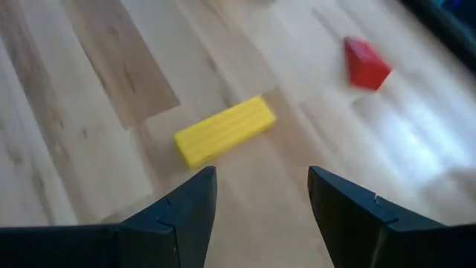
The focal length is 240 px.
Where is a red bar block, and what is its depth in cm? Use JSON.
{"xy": [369, 71], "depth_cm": 22.3}
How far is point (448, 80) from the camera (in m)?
0.273
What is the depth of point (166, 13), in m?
0.214
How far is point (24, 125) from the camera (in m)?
0.151
